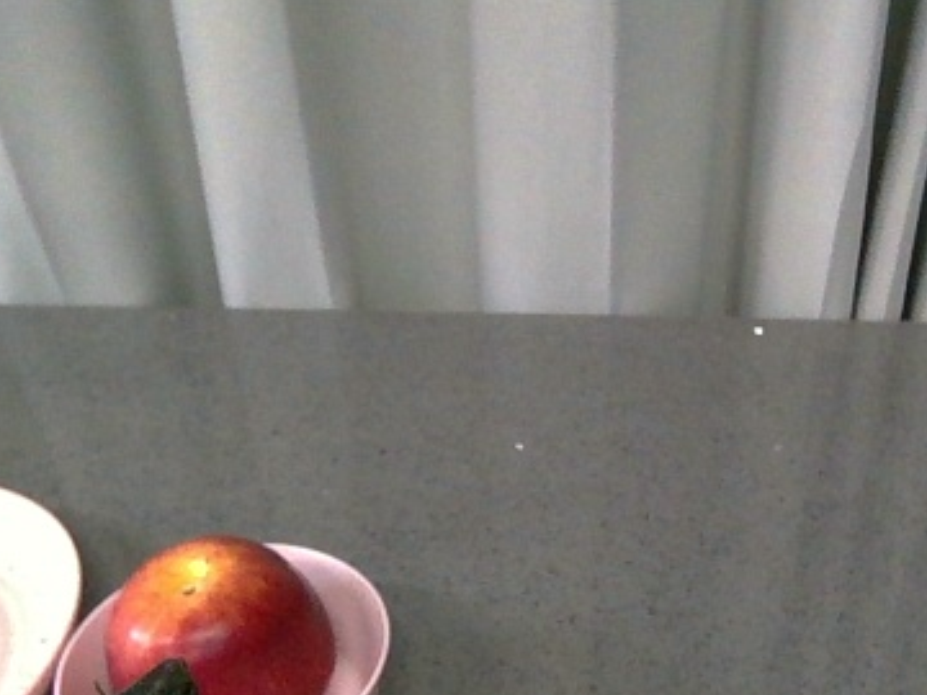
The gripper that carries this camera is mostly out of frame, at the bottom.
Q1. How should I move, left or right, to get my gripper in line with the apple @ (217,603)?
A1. Left, I think.

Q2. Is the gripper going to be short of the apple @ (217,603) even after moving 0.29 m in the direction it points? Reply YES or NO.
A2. NO.

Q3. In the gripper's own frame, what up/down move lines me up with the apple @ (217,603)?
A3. It's 0.144 m down in the gripper's frame.

